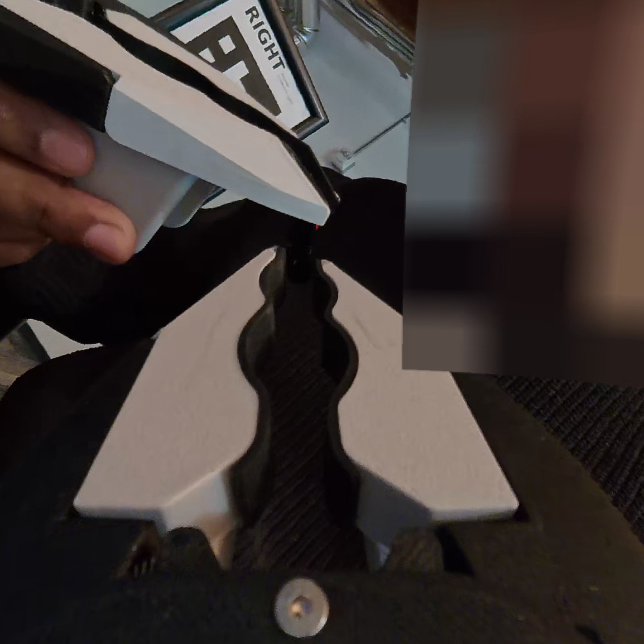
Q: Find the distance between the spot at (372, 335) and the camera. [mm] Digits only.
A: 99
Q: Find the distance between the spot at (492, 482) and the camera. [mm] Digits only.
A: 70
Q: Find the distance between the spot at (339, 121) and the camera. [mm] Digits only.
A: 2797
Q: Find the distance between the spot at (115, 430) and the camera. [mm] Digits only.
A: 75
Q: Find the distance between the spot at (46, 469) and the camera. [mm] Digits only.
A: 69
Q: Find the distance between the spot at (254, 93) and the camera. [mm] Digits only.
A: 680
